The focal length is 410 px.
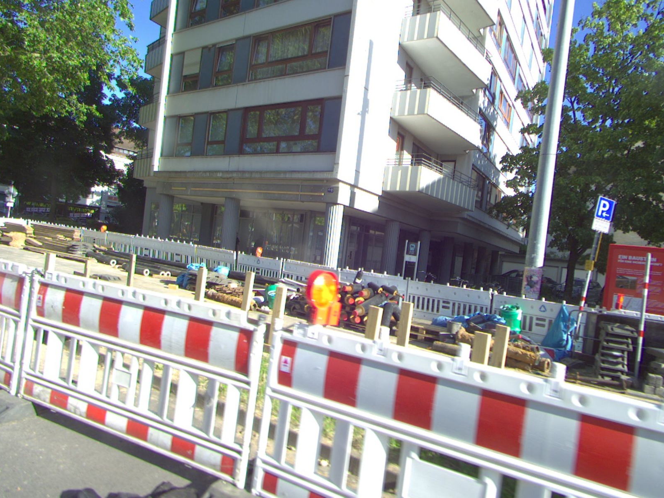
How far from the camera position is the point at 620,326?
22.5 feet

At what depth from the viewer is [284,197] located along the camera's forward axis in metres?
15.0

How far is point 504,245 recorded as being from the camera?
28277 millimetres

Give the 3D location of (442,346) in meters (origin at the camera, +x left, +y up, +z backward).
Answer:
(-2.12, -1.79, -7.69)

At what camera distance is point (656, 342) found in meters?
7.09

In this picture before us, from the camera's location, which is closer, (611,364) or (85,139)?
(611,364)

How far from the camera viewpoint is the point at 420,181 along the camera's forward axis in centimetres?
1499

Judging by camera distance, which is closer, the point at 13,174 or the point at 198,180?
the point at 198,180

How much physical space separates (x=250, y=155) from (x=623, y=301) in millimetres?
12912

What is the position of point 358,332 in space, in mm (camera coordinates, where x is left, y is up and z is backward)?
(-578, -1751, -8830)

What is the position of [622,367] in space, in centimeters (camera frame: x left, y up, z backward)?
(-485, -189, -658)

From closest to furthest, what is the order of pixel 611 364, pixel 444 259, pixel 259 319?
pixel 611 364, pixel 259 319, pixel 444 259

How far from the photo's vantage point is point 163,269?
14.9m

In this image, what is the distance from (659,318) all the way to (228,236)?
13987mm

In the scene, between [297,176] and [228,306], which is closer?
[228,306]

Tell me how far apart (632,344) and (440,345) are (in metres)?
3.17

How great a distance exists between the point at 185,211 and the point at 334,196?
12.2 m

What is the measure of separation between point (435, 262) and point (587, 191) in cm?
1262

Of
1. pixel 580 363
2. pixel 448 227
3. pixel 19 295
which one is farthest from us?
pixel 448 227

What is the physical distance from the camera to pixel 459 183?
776 inches

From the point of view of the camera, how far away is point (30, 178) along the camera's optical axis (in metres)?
36.4

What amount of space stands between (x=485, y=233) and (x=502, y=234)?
10.1 ft

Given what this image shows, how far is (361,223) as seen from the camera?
21.7 meters
